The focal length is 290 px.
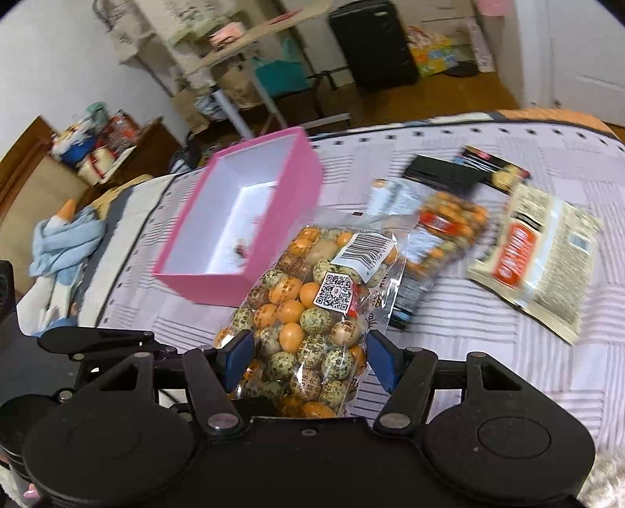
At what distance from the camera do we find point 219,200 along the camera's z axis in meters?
0.546

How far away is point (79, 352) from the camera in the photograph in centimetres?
13.4

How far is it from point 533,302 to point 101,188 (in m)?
1.565

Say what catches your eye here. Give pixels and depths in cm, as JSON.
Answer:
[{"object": "blue cloth", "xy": [66, 242], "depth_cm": 77.5}]

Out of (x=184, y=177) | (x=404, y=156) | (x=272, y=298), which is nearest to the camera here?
(x=272, y=298)

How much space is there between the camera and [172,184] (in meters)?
0.822

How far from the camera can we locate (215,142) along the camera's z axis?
5.648 feet

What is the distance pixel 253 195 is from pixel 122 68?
5.479 ft

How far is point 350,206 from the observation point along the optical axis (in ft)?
1.453

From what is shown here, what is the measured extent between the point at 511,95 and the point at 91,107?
2141 millimetres

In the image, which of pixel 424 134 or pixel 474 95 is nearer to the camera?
pixel 424 134

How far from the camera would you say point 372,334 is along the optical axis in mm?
122

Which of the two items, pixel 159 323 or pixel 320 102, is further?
pixel 320 102

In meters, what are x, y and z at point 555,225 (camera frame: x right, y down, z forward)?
(0.281, -0.053, 0.237)

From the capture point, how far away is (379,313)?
0.464 ft

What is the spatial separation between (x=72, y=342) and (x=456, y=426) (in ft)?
0.665

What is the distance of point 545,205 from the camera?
25.4 cm

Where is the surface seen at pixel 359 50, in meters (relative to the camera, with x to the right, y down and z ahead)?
(0.268, -1.133, 1.159)
